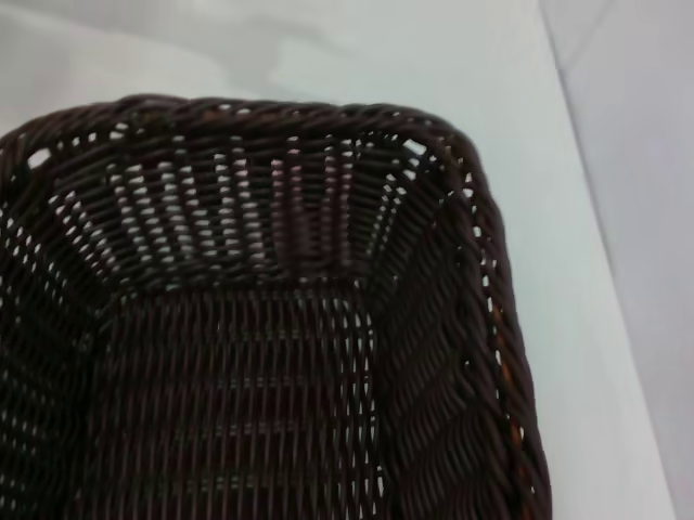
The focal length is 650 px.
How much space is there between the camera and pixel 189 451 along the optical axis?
1.046 ft

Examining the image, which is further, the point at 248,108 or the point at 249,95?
the point at 249,95

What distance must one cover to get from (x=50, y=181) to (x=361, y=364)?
17.9 cm

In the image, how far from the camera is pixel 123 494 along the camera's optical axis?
0.305 m

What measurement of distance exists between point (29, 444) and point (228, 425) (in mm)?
88

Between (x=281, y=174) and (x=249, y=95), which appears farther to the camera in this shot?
(x=249, y=95)

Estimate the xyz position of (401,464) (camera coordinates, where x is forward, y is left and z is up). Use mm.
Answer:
(315, -23, -97)

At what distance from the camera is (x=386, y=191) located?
1.092 ft

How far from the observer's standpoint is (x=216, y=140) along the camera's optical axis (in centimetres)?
29.8

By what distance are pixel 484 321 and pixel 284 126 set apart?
12.4 centimetres

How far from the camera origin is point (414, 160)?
12.38 inches

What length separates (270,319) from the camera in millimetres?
365

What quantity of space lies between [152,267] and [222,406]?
84 millimetres

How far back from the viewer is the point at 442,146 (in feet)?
0.976

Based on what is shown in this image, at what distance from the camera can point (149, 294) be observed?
360 millimetres

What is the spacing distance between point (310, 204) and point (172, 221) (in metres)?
0.069

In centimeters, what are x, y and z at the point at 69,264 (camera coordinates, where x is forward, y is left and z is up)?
(31.7, 13.6, -0.2)

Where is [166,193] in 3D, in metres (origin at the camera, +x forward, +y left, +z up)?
(0.316, 0.090, 0.033)

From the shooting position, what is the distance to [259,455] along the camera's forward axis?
12.71 inches

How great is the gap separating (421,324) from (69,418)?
172mm
